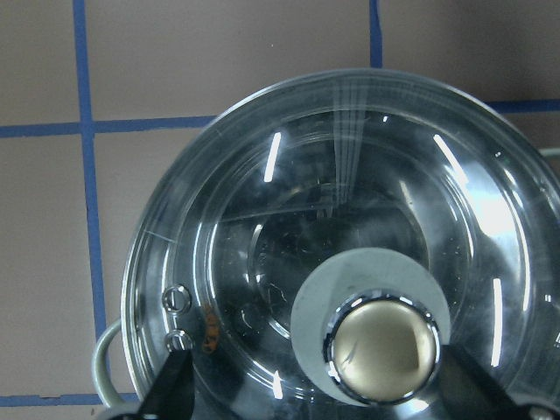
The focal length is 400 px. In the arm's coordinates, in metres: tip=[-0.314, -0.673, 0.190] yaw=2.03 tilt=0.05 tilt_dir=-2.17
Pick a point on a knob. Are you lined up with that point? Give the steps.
Knob: pixel (381, 350)
Going straight down, the gripper lands at: (313, 355)
Gap right in the picture ~ 0.023 m
Gap up in the picture ~ 0.009 m
Picture right, in the arm's axes = (cos(yaw), sin(yaw)) = (cos(2.03), sin(2.03)) = (-0.443, 0.896)
Picture up, in the arm's axes = (-sin(yaw), cos(yaw)) = (-0.896, -0.443)
Move = gap right * picture right + gap up * picture up = 0.023 * (-0.443, 0.896) + 0.009 * (-0.896, -0.443) = (-0.018, 0.017) m
Goal = tip + move = (-0.314, -0.673) + (-0.018, 0.017) = (-0.332, -0.656) m
Distance to move = sqrt((-0.018)**2 + 0.017**2) = 0.025 m
Lined up (within 0.02 m)? 0.025 >= 0.02, so no
